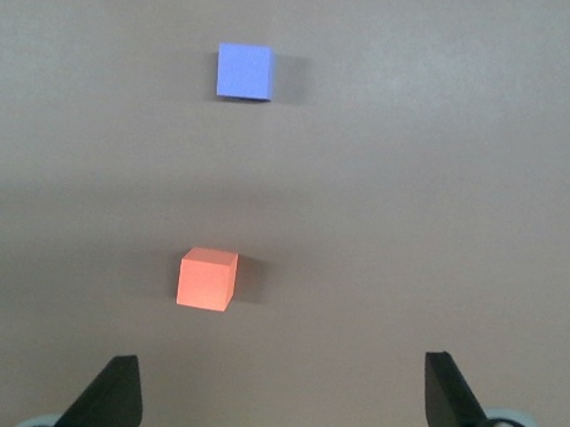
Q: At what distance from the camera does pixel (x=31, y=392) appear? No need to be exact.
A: Estimated at 74 centimeters.
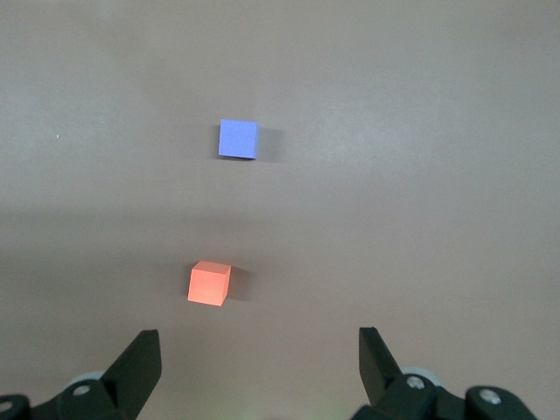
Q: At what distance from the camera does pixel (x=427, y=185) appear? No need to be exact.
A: Estimated at 63 centimeters.
